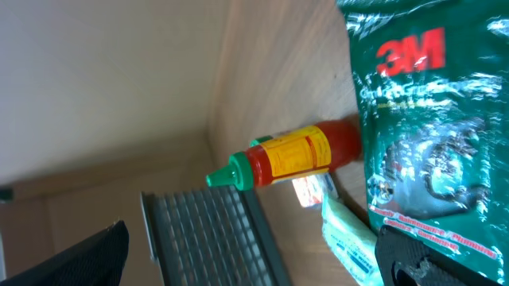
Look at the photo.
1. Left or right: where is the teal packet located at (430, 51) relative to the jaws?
Right.
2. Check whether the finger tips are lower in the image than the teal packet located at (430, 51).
Yes.
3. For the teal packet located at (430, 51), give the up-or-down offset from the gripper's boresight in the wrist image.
5.3 centimeters up.
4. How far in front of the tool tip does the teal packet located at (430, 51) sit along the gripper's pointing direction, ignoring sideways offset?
About 13.8 centimeters.
